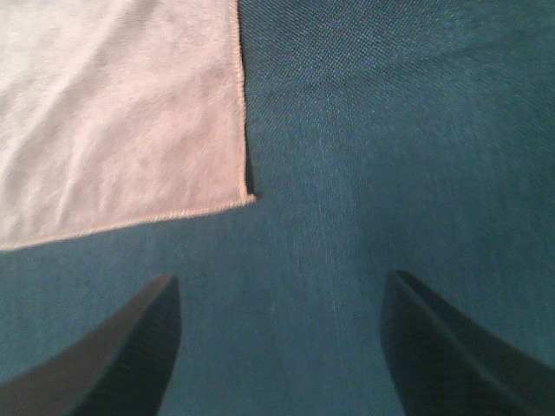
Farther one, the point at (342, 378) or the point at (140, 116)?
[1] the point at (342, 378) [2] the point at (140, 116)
2
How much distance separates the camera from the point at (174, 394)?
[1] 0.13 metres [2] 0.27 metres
2
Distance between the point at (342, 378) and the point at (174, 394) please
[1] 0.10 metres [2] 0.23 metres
1
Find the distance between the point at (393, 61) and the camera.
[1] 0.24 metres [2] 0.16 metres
1
